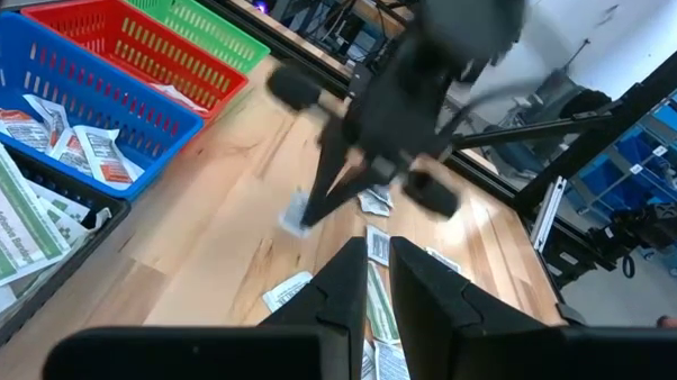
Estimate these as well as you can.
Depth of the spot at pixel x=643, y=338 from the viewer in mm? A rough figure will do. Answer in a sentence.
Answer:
Its depth is about 34 mm.
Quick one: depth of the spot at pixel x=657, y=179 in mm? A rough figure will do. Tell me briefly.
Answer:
Estimated at 3579 mm.
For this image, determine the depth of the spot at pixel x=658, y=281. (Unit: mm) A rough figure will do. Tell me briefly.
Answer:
3939 mm, roughly.
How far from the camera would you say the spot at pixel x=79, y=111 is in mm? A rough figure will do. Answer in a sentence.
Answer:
The depth is 296 mm.
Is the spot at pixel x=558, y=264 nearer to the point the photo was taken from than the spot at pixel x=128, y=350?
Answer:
no
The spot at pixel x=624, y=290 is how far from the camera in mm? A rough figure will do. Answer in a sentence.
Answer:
That's 3187 mm.
